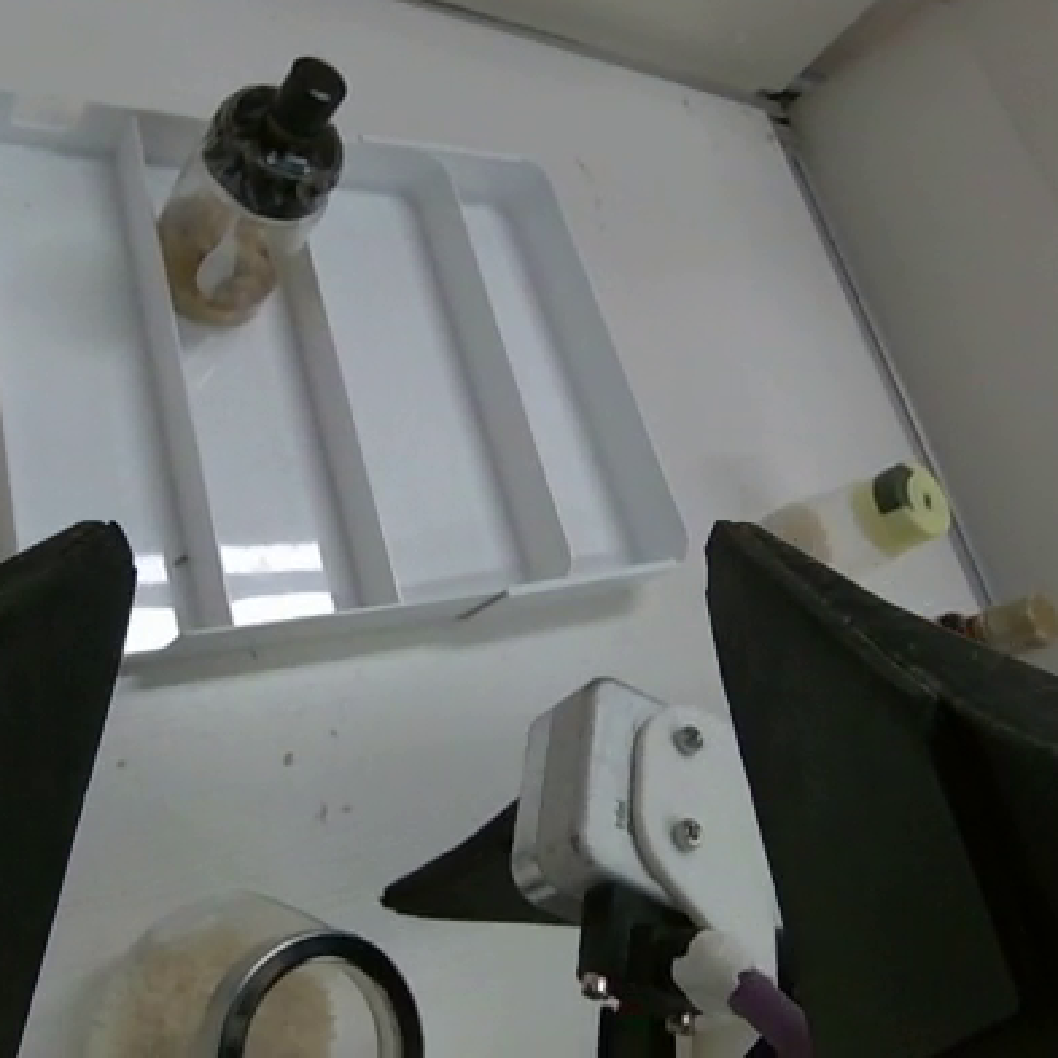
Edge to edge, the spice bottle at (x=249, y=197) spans 0.058 m.
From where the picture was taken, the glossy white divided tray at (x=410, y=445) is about 0.553 m away.
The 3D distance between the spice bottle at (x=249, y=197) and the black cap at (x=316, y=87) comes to 0.055 m.
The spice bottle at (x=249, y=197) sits 0.445 m from the camera.
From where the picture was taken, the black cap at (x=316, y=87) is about 0.425 m away.
